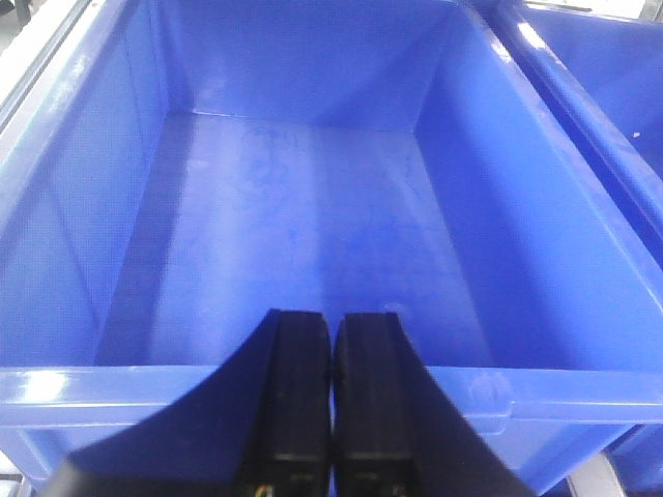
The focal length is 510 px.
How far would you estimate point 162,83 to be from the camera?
0.576 metres

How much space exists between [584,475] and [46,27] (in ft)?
2.224

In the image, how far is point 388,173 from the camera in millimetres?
593

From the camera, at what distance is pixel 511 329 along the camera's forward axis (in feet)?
1.307

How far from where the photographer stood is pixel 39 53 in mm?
535

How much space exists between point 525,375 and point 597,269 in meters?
0.122

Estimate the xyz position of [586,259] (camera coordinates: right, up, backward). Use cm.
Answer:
(16.5, -2.1, -32.0)

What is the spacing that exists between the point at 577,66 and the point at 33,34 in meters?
0.634

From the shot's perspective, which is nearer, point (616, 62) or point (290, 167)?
point (290, 167)

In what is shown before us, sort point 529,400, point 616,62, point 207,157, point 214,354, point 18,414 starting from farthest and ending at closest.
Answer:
point 616,62 > point 207,157 > point 214,354 > point 529,400 > point 18,414

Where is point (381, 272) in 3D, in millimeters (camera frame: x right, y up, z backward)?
(57, -44, -477)

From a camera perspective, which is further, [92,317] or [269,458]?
[92,317]

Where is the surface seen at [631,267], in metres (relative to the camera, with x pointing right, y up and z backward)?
(0.171, -0.023, -0.284)

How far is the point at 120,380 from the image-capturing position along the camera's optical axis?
19.5 centimetres

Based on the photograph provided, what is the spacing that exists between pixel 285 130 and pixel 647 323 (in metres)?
0.447

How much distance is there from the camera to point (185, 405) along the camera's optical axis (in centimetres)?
8.2

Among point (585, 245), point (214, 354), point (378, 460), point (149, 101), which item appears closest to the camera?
point (378, 460)

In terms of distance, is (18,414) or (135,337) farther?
(135,337)

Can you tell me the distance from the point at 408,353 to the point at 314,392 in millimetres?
22

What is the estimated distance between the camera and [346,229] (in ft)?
1.688

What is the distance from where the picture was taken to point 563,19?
59.0cm

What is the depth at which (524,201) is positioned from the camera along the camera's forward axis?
394 millimetres

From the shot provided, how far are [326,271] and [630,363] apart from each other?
0.251 metres
